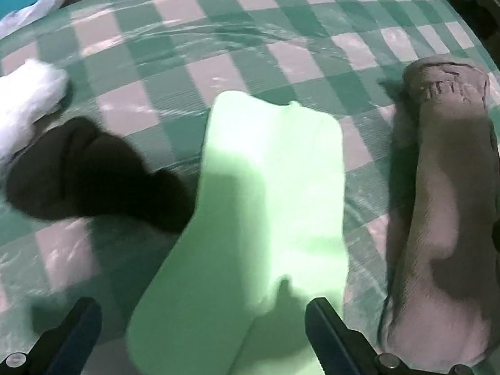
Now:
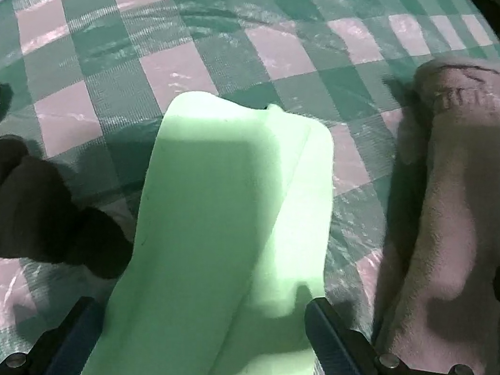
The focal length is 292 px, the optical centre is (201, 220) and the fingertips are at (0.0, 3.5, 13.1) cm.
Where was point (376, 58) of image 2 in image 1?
[372, 65]
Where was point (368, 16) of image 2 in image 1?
[364, 31]
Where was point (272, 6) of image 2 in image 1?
[287, 25]
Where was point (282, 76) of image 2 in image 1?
[298, 80]
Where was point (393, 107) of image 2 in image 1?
[387, 103]
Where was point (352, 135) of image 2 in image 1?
[355, 125]
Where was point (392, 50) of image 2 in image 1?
[385, 58]
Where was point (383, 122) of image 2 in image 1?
[380, 115]
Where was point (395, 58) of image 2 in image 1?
[388, 64]
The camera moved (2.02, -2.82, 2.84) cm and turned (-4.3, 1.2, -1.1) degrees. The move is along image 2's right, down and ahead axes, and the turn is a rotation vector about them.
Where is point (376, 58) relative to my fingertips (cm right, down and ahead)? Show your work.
In image 1: (372, 65)
Lens distortion: too large to triangulate
Estimated depth ~ 14.1 cm
Right of the camera ~ 11.2 cm
Down from the camera ~ -10.3 cm
From the fingertips = (right, down, depth) - fingertips = (11.2, -10.3, 14.1) - (0.0, 3.5, 13.1) = (11.2, -13.8, 1.0) cm
Between the fingers? no
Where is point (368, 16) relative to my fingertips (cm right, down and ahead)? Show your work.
In image 1: (364, 31)
Lens distortion: too large to triangulate
Estimated depth ~ 14.0 cm
Right of the camera ~ 11.5 cm
Down from the camera ~ -14.0 cm
From the fingertips = (right, down, depth) - fingertips = (11.5, -14.0, 14.0) - (0.0, 3.5, 13.1) = (11.5, -17.5, 0.9) cm
Between the fingers? no
